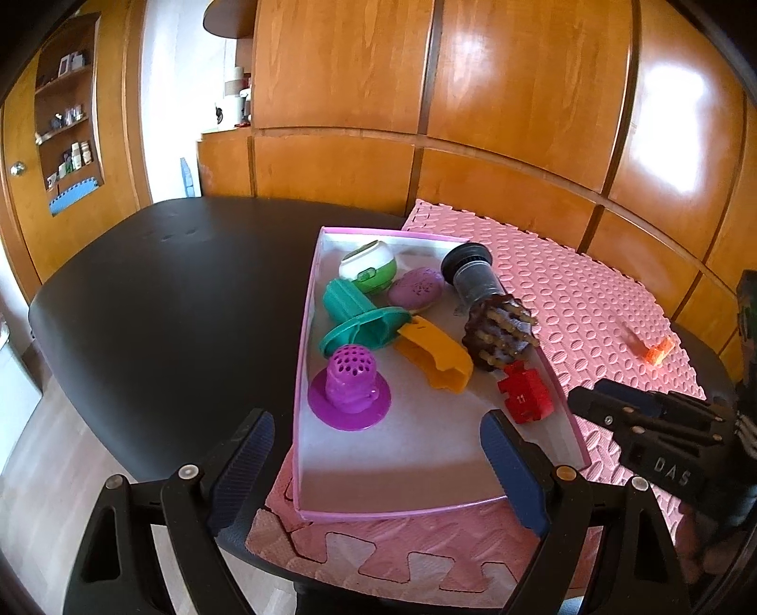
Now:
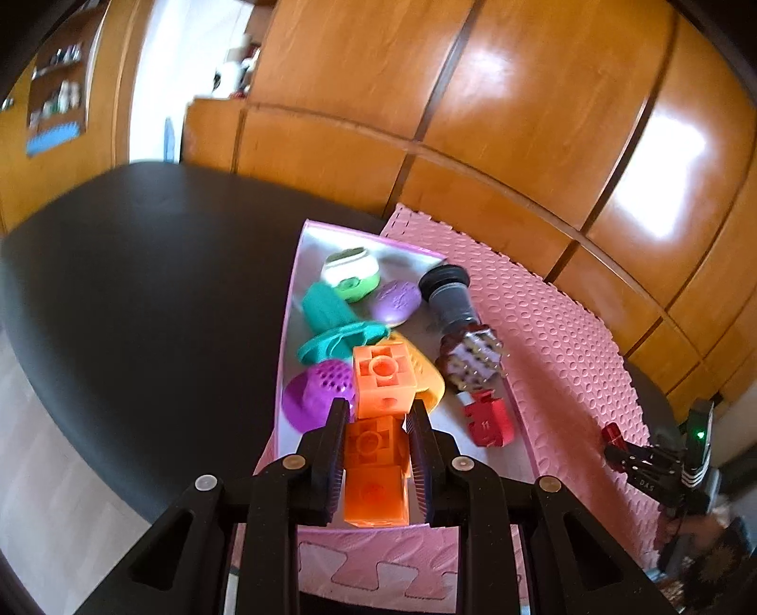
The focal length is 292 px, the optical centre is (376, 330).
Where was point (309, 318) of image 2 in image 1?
[330, 312]
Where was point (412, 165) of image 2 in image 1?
[423, 159]
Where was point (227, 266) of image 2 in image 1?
[255, 281]
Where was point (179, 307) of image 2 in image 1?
[211, 323]
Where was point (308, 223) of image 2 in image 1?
[324, 229]
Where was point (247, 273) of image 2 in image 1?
[274, 284]
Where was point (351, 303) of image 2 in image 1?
[372, 294]
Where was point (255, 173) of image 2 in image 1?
[275, 194]
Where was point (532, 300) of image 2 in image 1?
[566, 272]
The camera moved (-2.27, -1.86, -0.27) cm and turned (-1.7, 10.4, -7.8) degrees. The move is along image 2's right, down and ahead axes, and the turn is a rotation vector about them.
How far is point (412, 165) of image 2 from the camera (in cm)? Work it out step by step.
Same point in image 1: (423, 159)
Lens distortion: too large to triangulate
Depth ≈ 48.7 cm
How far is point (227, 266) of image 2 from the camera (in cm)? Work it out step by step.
Same point in image 1: (255, 281)
Lens distortion: too large to triangulate
Depth ≈ 30.5 cm
